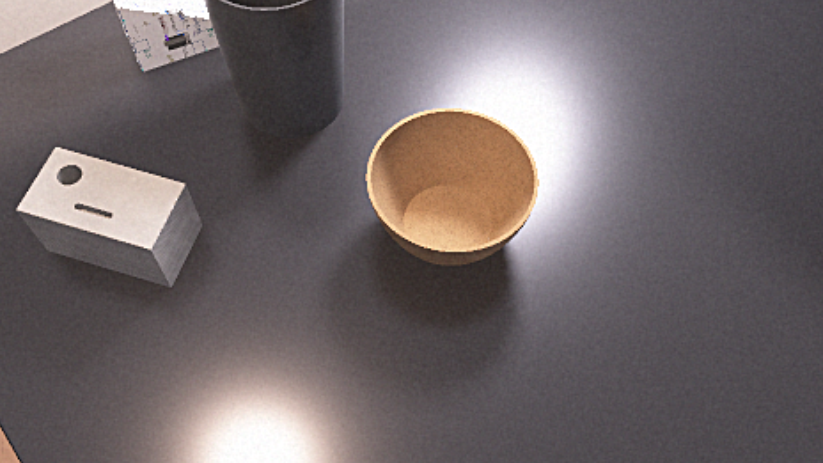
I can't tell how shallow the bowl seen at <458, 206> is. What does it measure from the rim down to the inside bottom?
8.3 cm

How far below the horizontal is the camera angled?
59 deg

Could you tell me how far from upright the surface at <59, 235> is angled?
0 deg

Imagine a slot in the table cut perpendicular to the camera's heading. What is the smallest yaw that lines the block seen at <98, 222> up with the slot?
18 deg

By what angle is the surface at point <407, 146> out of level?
72 deg

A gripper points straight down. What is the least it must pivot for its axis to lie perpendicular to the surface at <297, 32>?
87 deg

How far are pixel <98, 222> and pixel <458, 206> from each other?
35.3 cm

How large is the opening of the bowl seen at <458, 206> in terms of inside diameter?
15.6 cm

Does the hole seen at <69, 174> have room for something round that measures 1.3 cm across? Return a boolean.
True

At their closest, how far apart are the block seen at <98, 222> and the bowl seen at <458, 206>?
17.1 cm

